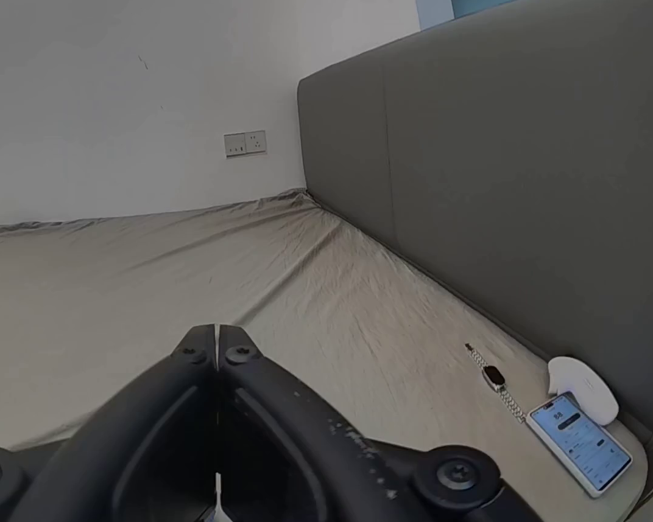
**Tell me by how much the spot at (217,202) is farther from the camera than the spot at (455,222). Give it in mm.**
The spot at (217,202) is 797 millimeters farther back.

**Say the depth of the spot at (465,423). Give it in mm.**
Estimated at 410 millimeters.

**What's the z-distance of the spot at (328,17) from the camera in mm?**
Roughly 999 millimeters.

